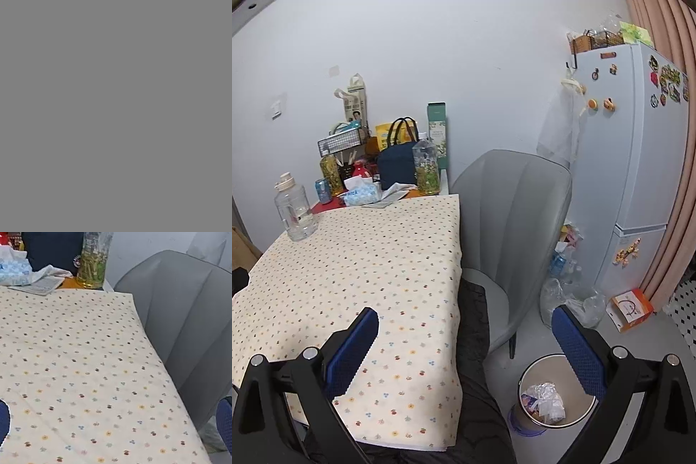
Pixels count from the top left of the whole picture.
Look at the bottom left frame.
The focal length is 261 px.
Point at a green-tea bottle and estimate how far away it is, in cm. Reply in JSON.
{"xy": [95, 250], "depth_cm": 73.6}
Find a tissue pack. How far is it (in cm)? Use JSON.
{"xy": [6, 269], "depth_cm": 66.8}
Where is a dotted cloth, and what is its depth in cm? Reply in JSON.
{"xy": [10, 378], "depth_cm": 39.4}
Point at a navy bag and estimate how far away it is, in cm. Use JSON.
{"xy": [54, 239], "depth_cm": 76.5}
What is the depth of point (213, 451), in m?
1.143
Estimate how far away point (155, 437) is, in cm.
34.8
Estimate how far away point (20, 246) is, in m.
0.804
